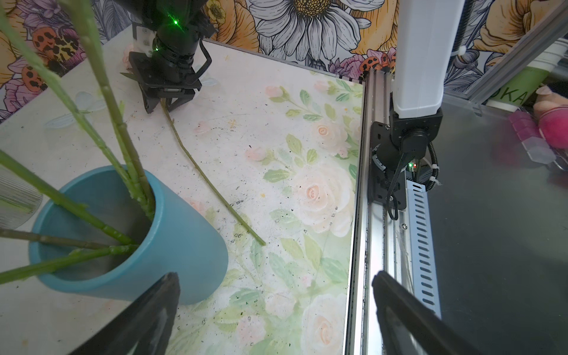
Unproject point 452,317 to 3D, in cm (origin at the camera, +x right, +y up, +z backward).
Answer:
(26.5, -20.7, -30.2)

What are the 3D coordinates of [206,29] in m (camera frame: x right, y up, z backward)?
(-0.110, 0.207, -0.309)

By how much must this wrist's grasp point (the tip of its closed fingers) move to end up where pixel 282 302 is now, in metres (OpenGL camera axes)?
(0.006, -0.128, -0.196)

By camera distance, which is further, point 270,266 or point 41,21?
point 41,21

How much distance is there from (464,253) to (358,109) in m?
0.346

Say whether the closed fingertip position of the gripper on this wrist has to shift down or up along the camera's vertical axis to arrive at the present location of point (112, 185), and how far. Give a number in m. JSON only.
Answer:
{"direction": "up", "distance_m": 0.042}

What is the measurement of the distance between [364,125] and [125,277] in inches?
19.50

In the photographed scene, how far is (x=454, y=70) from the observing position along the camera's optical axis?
53.6 centimetres

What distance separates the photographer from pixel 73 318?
262 millimetres

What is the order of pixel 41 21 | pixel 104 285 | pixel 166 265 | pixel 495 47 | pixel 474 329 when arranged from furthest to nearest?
pixel 495 47 → pixel 41 21 → pixel 474 329 → pixel 166 265 → pixel 104 285

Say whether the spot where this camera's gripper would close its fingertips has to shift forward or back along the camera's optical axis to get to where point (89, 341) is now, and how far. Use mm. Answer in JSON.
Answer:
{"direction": "back", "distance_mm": 36}

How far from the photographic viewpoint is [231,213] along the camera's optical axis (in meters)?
0.346

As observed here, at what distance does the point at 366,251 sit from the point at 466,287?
0.161 meters

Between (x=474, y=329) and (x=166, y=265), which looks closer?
(x=166, y=265)

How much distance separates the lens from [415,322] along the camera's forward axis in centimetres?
6.8

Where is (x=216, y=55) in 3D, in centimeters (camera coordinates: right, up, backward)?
(-17.2, 30.5, -55.9)

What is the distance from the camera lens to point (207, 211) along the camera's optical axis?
0.345 meters

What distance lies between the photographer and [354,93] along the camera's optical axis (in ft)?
1.746

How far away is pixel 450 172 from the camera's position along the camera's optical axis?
432 millimetres

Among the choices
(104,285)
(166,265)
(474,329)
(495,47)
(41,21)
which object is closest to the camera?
(104,285)

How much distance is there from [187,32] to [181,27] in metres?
0.010

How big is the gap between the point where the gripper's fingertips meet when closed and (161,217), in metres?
0.079

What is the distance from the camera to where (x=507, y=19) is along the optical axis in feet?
1.422

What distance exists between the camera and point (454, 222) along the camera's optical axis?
0.377 meters

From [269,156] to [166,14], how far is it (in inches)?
10.28

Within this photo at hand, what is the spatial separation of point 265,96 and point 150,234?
435 millimetres

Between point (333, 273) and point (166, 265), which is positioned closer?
point (166, 265)
